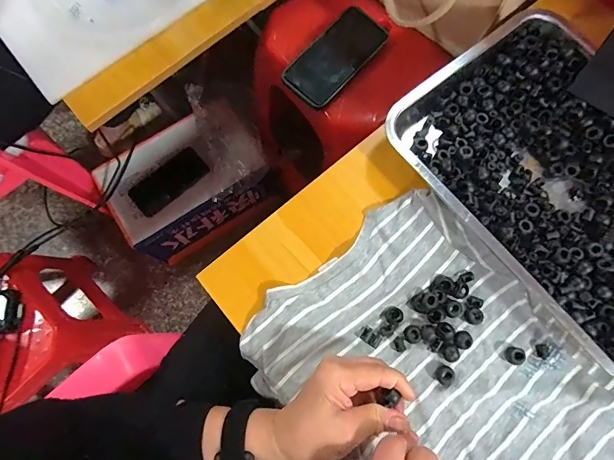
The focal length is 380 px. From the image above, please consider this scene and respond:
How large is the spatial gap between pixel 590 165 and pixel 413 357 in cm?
28.3

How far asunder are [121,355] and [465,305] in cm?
38.0

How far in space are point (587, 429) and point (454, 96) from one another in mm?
360

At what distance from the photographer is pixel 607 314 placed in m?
0.37

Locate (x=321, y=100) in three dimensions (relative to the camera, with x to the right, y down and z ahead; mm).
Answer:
(20, -183, 539)

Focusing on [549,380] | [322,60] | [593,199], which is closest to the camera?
[549,380]

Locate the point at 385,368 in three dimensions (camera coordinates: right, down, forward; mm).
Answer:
(67, 119, 326)

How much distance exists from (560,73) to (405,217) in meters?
0.24

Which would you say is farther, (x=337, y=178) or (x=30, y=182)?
(x=30, y=182)

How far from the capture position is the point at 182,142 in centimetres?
84.4

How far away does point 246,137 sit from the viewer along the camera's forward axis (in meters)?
0.82

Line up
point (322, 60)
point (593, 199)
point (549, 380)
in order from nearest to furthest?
point (549, 380)
point (593, 199)
point (322, 60)

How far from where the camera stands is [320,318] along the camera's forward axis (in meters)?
0.39

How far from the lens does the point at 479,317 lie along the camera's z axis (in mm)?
377

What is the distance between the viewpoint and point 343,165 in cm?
43.1

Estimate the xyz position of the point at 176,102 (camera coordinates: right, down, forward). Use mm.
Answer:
(-378, -371, 1103)

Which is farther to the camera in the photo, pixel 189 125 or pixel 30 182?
pixel 30 182

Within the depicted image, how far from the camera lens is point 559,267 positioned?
0.36 metres

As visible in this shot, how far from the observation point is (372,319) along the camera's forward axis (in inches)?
15.05

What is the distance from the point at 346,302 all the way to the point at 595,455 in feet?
0.87

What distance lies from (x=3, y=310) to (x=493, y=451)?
770 millimetres

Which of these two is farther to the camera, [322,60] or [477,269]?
[322,60]

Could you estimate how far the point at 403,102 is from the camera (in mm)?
404
